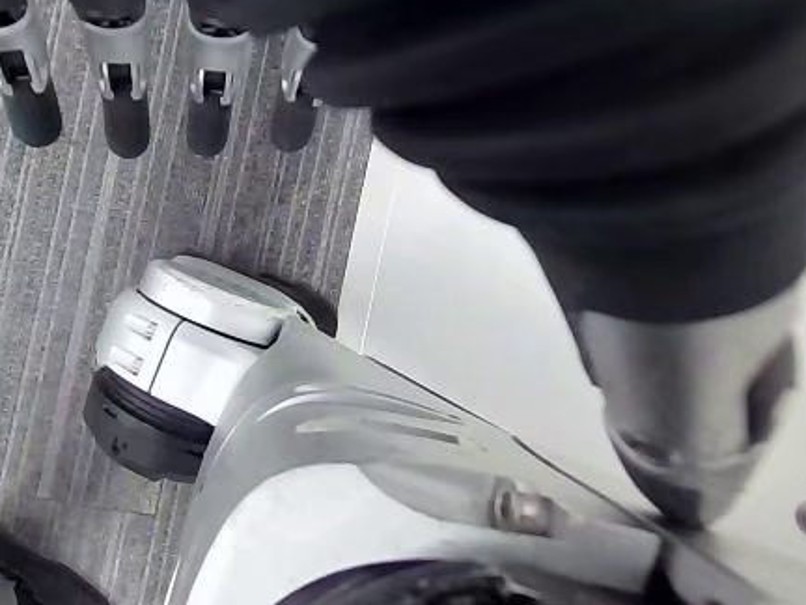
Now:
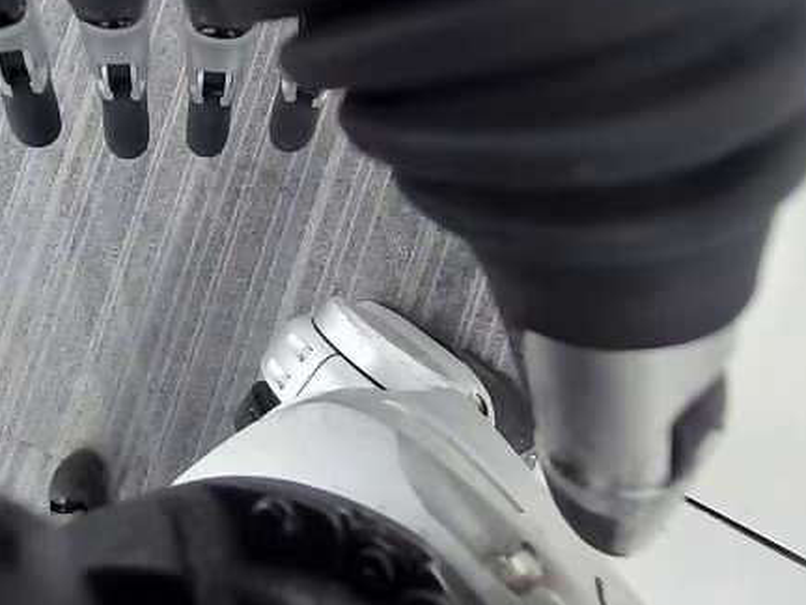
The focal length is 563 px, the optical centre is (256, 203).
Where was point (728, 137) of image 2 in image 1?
moved
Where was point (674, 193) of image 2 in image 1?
moved
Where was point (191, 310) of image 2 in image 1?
out of view
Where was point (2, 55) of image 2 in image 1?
on the gripper
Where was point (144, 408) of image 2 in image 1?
out of view
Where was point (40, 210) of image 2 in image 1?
out of view
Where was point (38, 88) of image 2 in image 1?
on the gripper
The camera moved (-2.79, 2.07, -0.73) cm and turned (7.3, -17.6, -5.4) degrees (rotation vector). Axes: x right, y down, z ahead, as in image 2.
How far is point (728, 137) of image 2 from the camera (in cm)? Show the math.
Match in image 1: it moved, so can't triangulate
Depth by eye ~ 6.2 cm
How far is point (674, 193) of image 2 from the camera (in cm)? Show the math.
Match in image 1: it moved, so can't triangulate
Depth by eye ~ 6.7 cm
